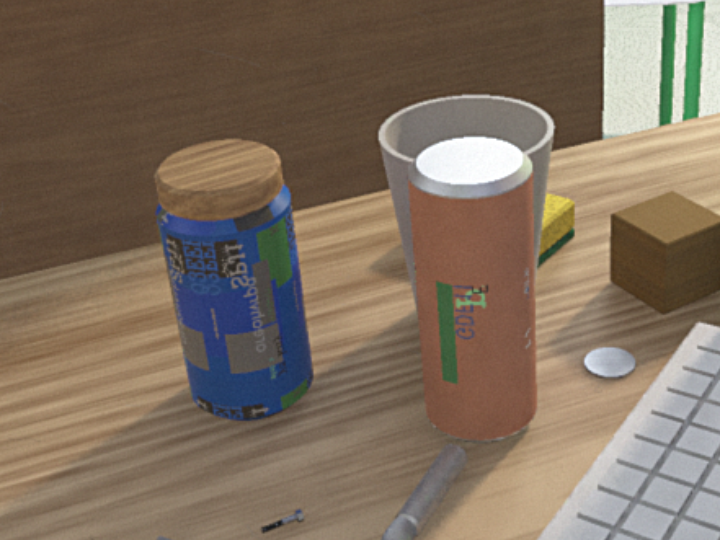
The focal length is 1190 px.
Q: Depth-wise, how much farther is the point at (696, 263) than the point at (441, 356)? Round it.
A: 9 centimeters
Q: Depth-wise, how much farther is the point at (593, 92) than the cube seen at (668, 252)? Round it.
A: 42 centimeters
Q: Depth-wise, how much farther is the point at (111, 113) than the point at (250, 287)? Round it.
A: 36 centimeters
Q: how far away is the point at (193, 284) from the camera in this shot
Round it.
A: 54 centimeters
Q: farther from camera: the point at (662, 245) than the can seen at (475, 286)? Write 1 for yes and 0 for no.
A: 1
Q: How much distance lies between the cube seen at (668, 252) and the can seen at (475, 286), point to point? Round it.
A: 15 centimeters
